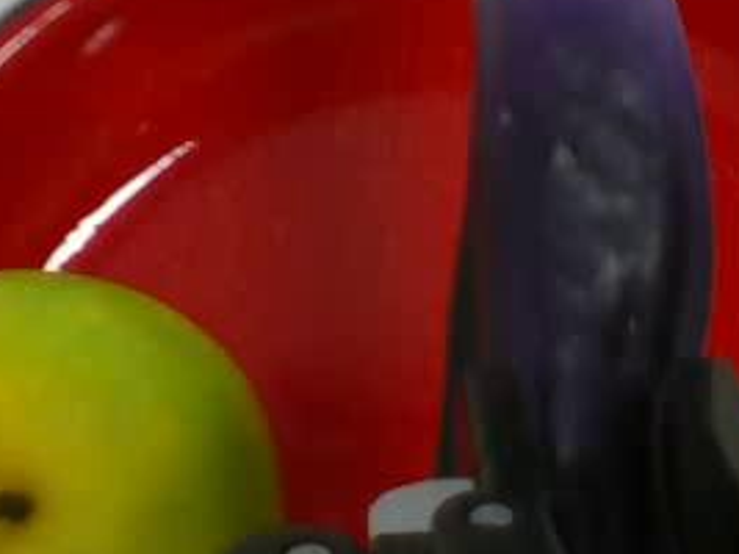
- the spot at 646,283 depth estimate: 19 cm
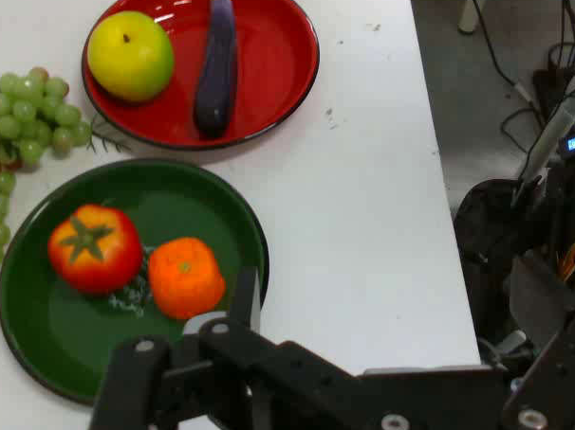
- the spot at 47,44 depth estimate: 64 cm
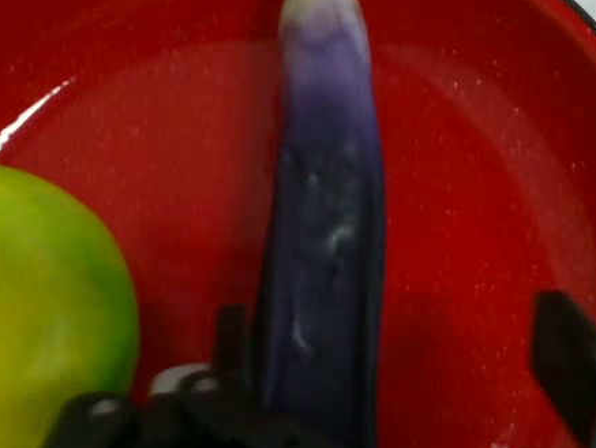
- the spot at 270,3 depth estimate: 26 cm
